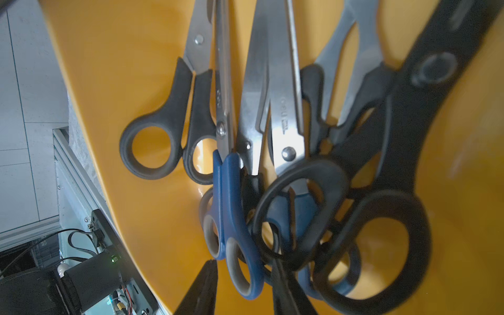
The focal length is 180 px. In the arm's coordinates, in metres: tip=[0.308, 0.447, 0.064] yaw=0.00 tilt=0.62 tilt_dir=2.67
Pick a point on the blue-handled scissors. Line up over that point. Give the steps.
Blue-handled scissors: pixel (232, 206)
Where the gripper would land: (247, 263)
Error right in the image ~ -0.010 m
Error up in the image ~ 0.028 m
Image right, in the arm's axes = (cos(yaw), sin(yaw)) = (cos(0.00), sin(0.00)) = (1.000, 0.000)
Image up, in the arm's axes = (-sin(yaw), cos(yaw)) = (0.000, 1.000)
Move = error right * image right + error up * image up = -0.010 * (1.000, 0.000) + 0.028 * (0.000, 1.000) = (-0.010, 0.028) m
Target = tip + move = (0.308, 0.447) + (-0.010, 0.028) = (0.298, 0.475) m
Distance to move = sqrt((-0.010)**2 + 0.028**2) = 0.030 m
Already lined up (within 0.02 m)? 0.030 >= 0.02, so no
